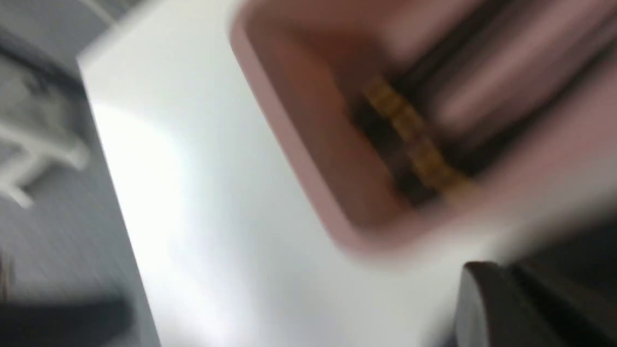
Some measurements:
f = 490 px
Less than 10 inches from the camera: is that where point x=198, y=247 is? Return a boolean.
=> False
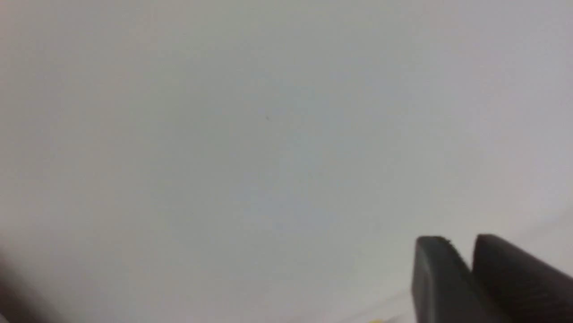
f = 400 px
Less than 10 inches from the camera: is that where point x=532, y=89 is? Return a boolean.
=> False
